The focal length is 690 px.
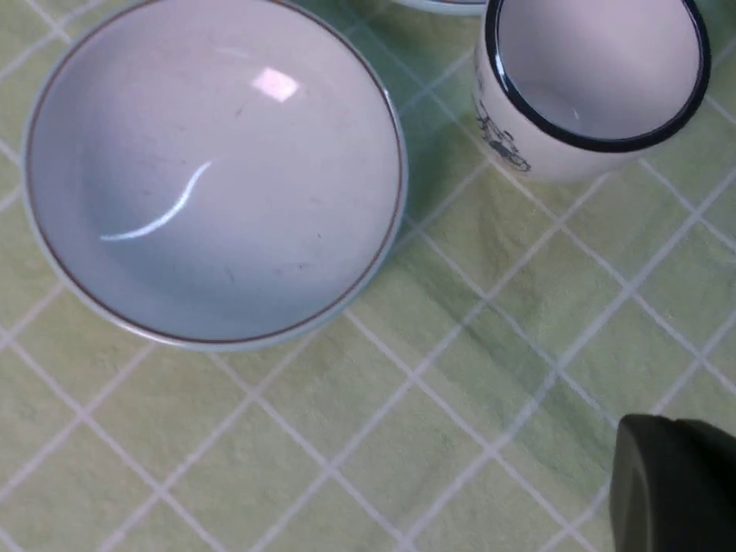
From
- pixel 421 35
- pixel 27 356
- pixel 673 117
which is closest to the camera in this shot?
pixel 673 117

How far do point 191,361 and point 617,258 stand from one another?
17.8 cm

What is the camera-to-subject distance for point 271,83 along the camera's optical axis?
290mm

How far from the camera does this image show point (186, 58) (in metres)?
0.285

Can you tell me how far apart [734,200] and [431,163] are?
0.136 meters

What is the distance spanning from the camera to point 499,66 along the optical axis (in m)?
0.219

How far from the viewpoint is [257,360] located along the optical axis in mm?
269

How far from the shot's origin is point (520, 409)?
27.1 cm

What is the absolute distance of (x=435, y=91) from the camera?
29.8cm

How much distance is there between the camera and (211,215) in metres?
0.279

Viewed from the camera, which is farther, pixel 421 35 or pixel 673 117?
pixel 421 35

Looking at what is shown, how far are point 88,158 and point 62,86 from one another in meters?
0.027

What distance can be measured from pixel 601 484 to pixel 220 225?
181 mm

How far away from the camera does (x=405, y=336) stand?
0.274m

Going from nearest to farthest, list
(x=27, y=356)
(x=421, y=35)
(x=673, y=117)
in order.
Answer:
1. (x=673, y=117)
2. (x=27, y=356)
3. (x=421, y=35)

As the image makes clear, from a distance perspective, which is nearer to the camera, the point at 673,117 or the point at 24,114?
the point at 673,117

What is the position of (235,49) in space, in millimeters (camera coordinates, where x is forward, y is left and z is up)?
(285, 53, 91)

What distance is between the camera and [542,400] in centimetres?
27.2

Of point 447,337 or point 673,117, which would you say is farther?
point 447,337

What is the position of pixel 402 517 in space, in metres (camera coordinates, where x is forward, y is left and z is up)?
(0.260, -0.013, -0.091)

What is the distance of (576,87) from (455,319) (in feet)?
0.347

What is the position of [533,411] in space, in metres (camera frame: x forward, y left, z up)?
(0.271, -0.066, -0.054)

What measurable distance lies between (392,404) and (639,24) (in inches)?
6.54
